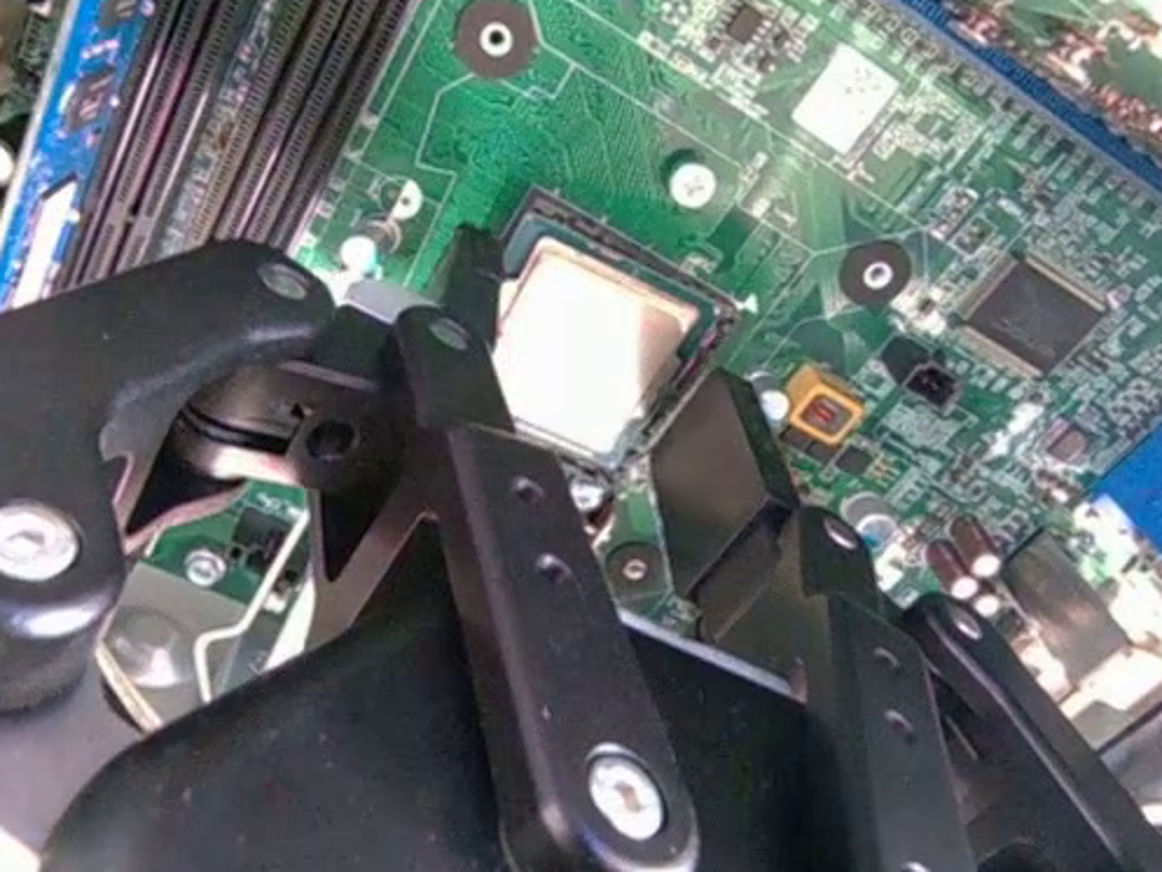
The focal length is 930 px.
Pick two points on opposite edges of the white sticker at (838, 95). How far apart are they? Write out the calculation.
Actual size ~ 1.2 cm
Edge pixels: (817, 81), (875, 121)
Size in pixels = sqrt((875 - 817)**2 + (121 - 81)**2) = 70 px
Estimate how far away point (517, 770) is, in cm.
6.6
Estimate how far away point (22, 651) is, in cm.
6.1
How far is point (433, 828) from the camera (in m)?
0.063
